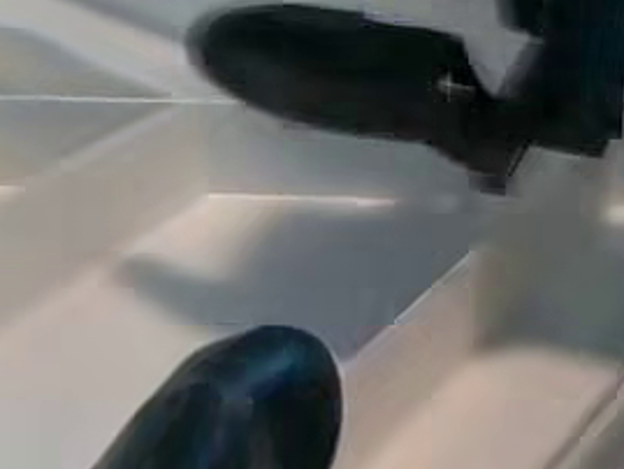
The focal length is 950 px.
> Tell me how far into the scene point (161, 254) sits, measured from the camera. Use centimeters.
25 centimeters
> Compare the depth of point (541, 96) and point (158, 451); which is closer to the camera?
point (158, 451)
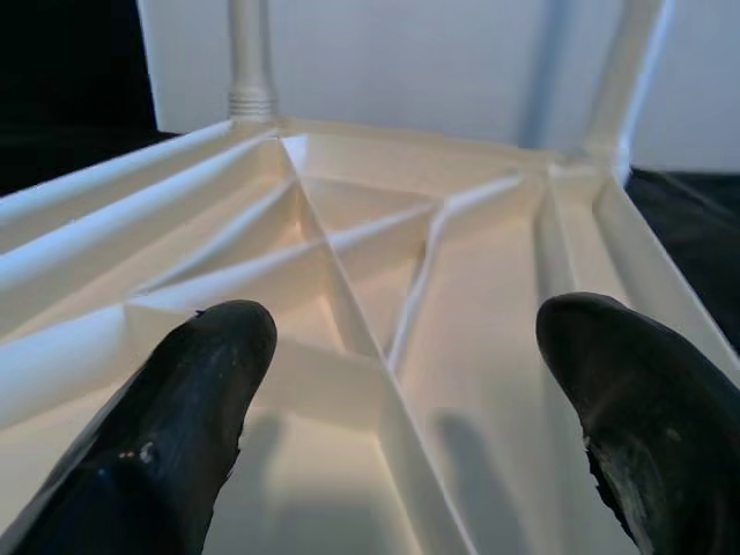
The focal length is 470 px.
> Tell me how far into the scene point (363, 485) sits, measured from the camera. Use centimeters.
14 centimeters
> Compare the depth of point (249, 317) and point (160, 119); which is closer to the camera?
point (249, 317)
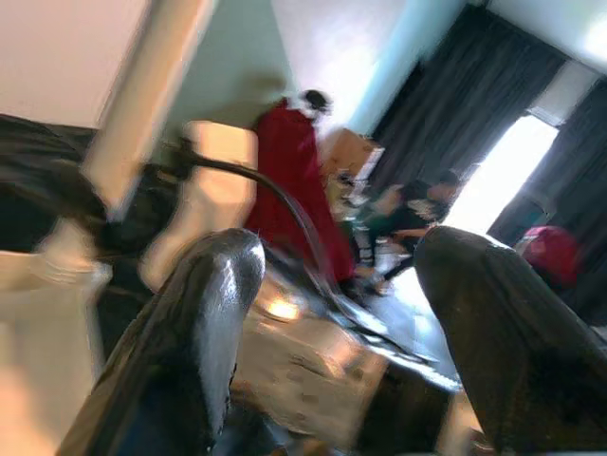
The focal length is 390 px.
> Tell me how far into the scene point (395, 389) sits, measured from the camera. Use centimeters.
18 centimeters
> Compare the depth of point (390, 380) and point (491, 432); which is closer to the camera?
point (491, 432)
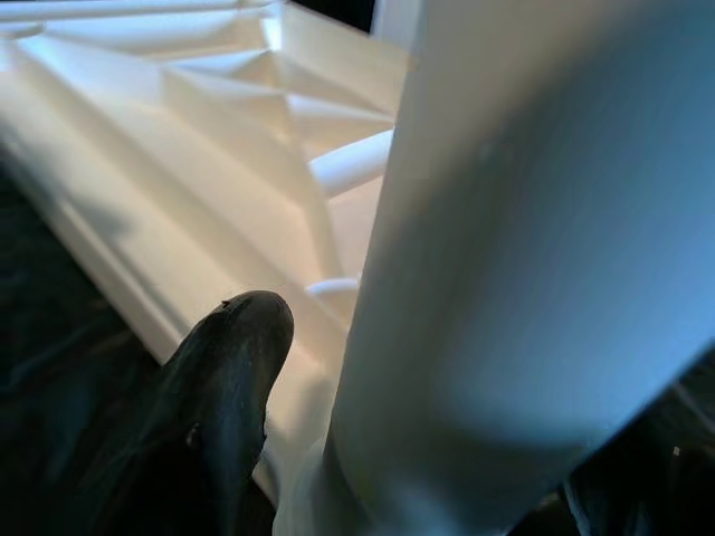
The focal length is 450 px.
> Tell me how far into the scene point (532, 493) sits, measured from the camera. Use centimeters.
7 centimeters
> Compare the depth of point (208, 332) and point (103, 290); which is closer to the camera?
point (208, 332)
